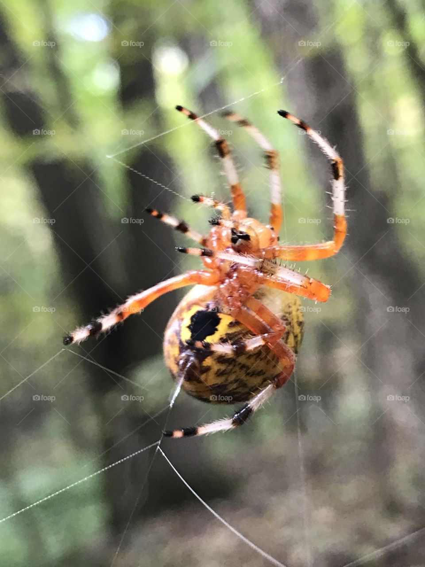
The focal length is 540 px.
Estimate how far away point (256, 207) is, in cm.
5.4
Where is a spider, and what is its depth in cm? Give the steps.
Location: (236, 292)
Endpoints: (190, 435), (292, 117)
Size in the image = sqrt((292 - 190)^2 + (435 - 117)^2) = 334 px
Real size: about 3.1 cm
Distance from the camera = focal length * real size / size in the image = 540 * 3.1 / 334 = 5.0 cm
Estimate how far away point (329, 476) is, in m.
0.056
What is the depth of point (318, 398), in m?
0.056
